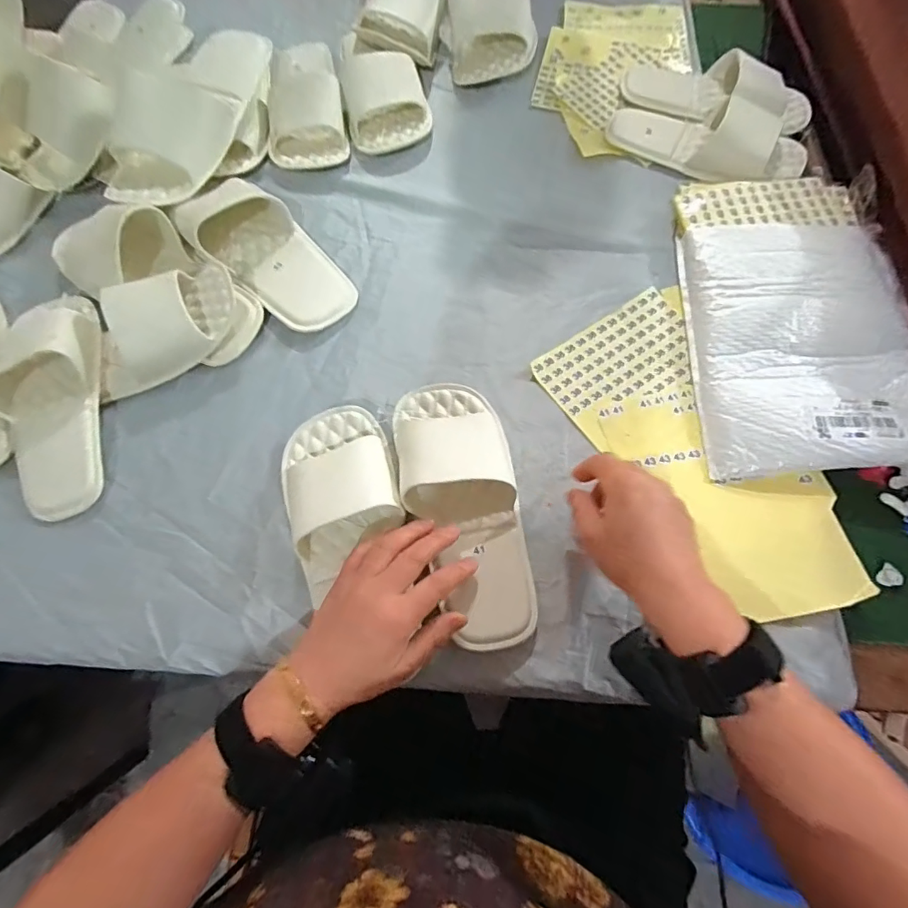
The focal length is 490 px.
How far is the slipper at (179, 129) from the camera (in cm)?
57.1
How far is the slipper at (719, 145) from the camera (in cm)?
56.9
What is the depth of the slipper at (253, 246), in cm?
53.2
